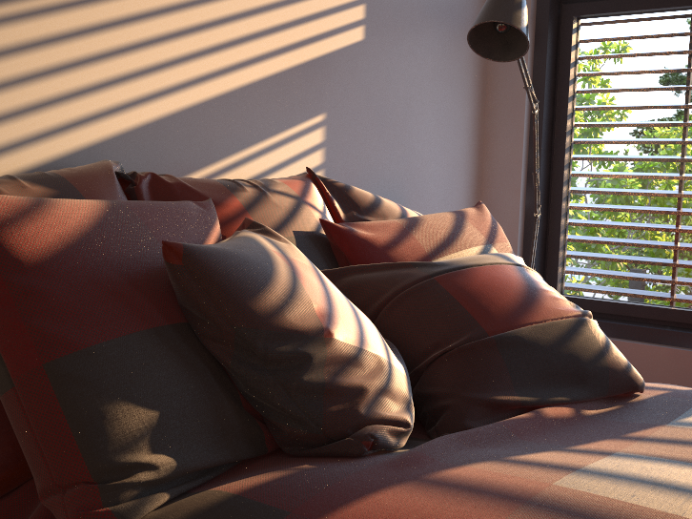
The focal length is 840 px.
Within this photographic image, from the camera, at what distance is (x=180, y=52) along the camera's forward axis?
2309mm

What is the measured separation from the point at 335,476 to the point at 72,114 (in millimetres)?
1198

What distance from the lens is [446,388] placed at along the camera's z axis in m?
1.74

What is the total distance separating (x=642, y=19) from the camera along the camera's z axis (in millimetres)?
3370

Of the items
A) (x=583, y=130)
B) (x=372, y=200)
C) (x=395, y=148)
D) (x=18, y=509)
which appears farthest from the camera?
(x=583, y=130)

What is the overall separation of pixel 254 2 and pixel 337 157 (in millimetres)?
601

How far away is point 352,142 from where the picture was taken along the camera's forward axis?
115 inches

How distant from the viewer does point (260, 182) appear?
2248 millimetres

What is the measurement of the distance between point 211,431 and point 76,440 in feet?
0.74

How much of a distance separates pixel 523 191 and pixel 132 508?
263cm

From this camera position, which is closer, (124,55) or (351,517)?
(351,517)

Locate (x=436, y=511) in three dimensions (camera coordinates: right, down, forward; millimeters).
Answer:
(127, 355, 1177)

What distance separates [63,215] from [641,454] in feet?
3.54

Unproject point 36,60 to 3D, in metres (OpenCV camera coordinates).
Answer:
(-0.71, -0.46, 1.98)

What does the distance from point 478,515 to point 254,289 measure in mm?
557

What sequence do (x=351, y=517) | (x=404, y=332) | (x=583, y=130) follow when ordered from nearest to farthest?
(x=351, y=517) → (x=404, y=332) → (x=583, y=130)

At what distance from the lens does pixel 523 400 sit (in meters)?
1.75

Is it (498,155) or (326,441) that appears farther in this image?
(498,155)

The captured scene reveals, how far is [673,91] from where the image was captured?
3.31 meters

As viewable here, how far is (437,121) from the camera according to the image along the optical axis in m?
3.35

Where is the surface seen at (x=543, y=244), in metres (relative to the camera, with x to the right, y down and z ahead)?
(0.86, -0.06, 3.64)

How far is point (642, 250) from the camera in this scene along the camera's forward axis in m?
3.41

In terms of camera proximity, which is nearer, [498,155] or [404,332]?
[404,332]
